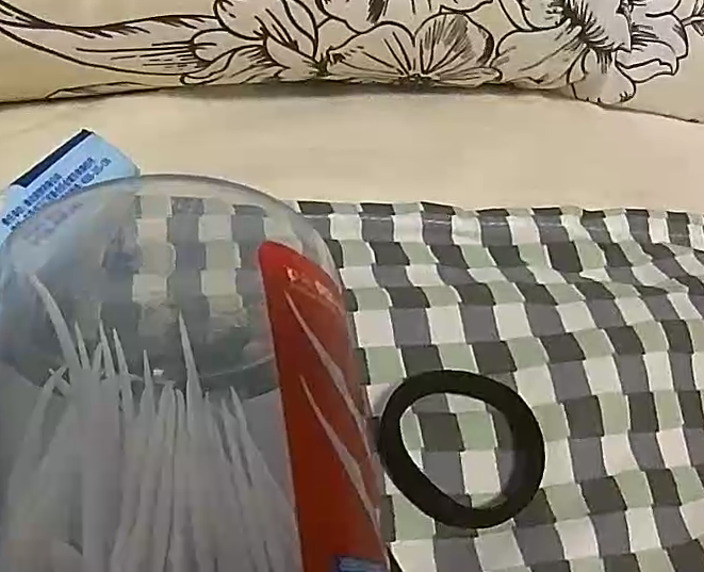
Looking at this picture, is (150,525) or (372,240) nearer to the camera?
(150,525)

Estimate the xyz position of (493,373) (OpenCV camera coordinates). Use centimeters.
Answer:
(3.6, 2.1, 16.1)

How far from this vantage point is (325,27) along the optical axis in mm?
241

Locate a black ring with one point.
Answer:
[462, 450]

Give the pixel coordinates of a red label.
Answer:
[330,454]

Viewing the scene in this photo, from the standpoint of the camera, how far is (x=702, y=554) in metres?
0.13

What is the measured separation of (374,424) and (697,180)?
240mm

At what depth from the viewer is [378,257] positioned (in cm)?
18.6

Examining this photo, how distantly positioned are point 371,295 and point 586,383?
2.41 inches

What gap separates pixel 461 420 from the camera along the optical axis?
15.0 centimetres

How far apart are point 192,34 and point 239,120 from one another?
0.04m

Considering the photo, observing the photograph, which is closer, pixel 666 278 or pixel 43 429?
pixel 43 429

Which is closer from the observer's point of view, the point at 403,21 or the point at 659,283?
the point at 659,283

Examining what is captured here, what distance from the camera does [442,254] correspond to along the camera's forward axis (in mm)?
190

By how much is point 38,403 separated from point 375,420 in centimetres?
8.5

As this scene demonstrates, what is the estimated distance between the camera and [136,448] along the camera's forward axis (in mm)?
73

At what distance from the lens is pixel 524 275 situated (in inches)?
7.36

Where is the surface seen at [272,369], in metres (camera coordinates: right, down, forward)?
(-0.009, 0.010, 0.078)

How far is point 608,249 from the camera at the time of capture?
19.9cm
